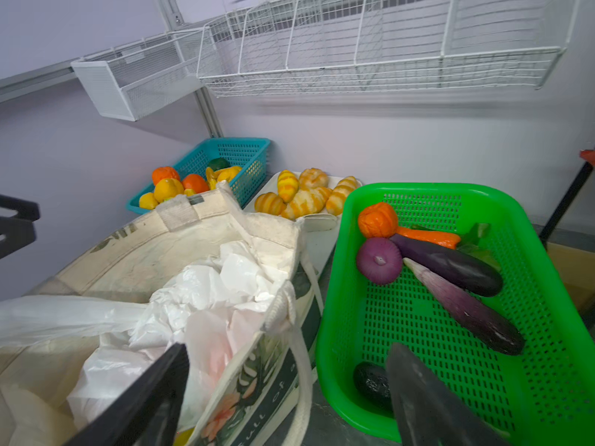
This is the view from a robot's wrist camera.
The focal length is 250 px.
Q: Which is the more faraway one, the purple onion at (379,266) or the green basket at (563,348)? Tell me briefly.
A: Looks like the purple onion.
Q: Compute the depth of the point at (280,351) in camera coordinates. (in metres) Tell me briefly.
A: 0.204m.
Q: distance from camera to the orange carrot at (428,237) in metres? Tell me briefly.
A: Roughly 0.462m from the viewpoint.
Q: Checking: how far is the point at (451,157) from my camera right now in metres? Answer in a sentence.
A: That's 0.531m.
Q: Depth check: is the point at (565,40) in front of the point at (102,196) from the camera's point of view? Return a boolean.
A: True
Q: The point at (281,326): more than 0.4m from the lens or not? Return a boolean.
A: False
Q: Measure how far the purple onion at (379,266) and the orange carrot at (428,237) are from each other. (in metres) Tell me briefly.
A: Looks like 0.118m.
